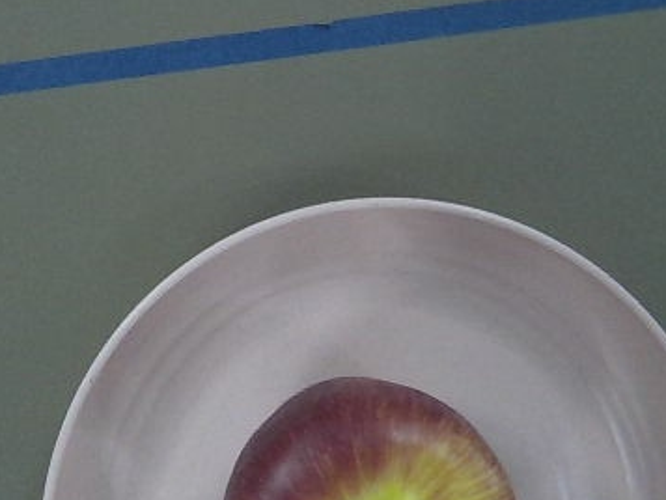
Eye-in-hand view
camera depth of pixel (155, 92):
27.8 cm
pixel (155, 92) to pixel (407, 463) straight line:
14.4 cm
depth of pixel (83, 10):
27.7 cm
